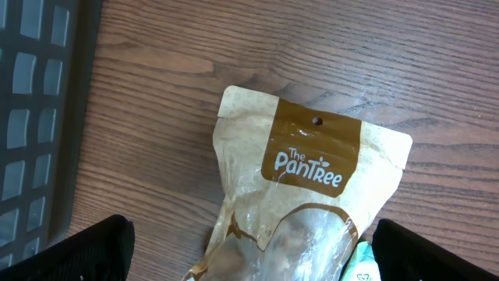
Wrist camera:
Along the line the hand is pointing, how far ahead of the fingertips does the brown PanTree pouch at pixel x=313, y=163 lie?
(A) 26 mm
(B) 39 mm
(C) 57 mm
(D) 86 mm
D
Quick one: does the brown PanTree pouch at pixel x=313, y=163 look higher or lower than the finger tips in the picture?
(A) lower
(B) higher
B
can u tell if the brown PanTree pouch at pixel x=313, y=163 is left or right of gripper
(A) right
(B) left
A
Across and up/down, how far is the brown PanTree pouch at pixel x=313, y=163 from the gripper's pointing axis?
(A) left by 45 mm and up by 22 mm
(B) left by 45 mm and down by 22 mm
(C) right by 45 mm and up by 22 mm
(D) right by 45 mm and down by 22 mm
D
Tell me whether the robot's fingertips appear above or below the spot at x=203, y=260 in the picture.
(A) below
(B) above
B
